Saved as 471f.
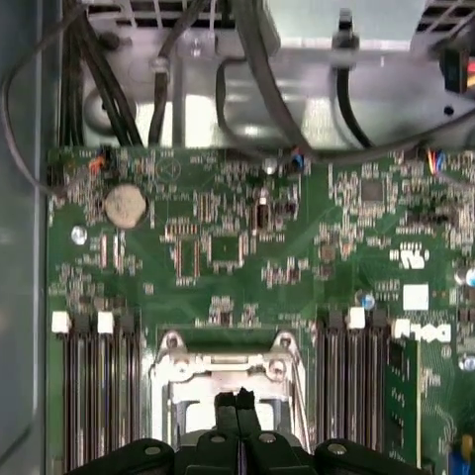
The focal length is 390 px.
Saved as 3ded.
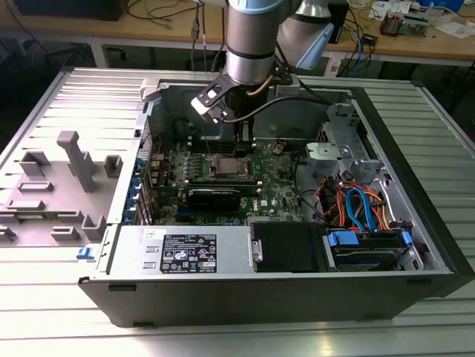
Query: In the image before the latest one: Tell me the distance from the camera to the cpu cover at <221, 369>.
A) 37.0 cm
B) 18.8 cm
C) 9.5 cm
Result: B)
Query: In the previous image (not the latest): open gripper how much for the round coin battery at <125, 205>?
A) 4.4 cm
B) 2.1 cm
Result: B)
